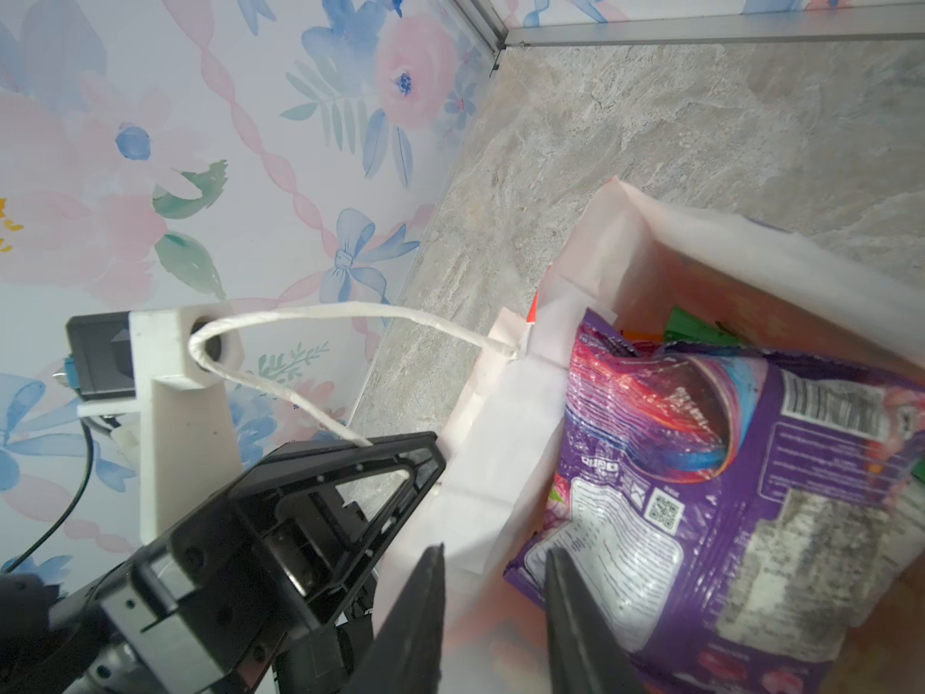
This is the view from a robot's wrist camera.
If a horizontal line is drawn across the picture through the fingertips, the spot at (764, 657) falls below it.
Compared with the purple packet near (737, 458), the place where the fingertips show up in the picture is lower.
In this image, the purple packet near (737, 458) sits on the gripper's right.
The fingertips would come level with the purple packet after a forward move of 4 cm.
